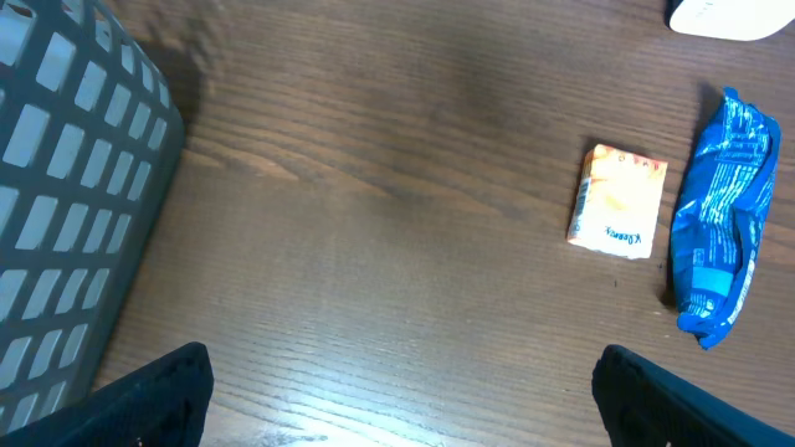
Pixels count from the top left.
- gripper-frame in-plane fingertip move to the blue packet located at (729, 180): right by 24.7 cm, then down by 3.0 cm
